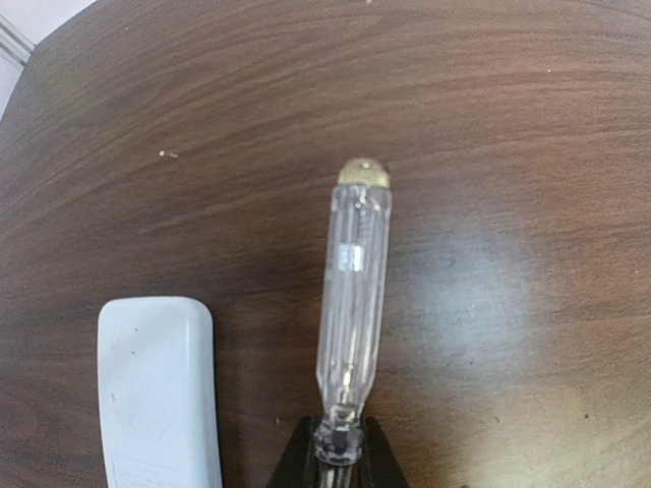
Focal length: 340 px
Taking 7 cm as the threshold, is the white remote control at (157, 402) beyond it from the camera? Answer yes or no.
Yes.
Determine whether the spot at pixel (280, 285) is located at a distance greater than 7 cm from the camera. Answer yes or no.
Yes.
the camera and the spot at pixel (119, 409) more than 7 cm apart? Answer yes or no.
Yes.
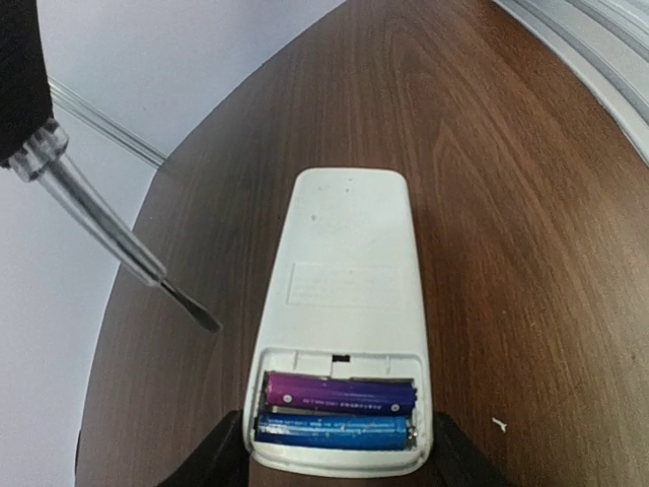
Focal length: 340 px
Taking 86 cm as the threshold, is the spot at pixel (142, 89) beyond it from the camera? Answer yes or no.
No.
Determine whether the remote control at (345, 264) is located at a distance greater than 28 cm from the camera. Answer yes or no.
No.
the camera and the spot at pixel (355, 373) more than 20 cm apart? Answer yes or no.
No.
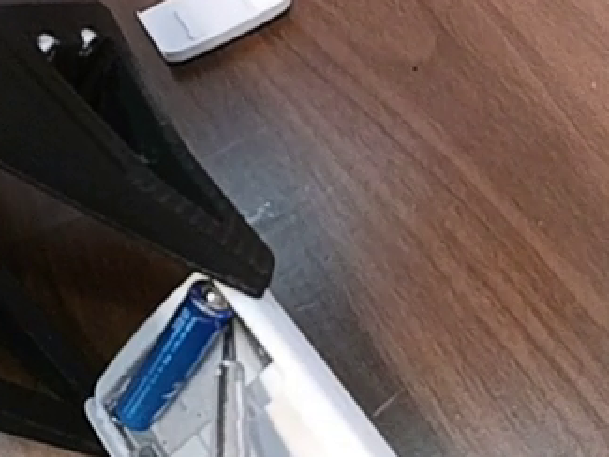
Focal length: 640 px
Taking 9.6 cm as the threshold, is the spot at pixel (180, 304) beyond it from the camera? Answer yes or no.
Yes.
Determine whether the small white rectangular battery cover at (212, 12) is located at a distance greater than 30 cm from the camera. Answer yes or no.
No.
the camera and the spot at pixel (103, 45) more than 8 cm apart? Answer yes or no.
Yes.
